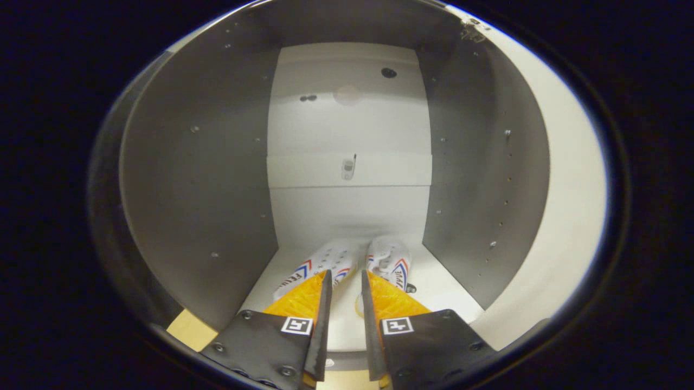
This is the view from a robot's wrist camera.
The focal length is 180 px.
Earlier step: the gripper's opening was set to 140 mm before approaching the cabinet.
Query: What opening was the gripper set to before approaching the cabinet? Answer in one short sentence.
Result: The gripper's opening was set to 140 mm.
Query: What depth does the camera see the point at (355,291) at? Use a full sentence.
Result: From where the picture was taken, the point at (355,291) is about 245 mm away.
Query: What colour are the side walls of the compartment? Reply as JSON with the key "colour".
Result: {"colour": "dark grey"}
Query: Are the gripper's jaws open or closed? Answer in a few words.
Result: Slightly open.
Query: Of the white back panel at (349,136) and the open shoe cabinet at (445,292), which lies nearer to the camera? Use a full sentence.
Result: Comparing how far the white back panel at (349,136) and the open shoe cabinet at (445,292) are from the camera, the nearer is the open shoe cabinet.
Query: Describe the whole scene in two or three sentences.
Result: A wide-angle view looks into a cabinet-like space with dark grey side walls and a white back panel. A pair of white shoes with red and blue markings sits at the bottom. Two gripper fingers with orange inserts reach in from the lower edge, just in front of the shoes.
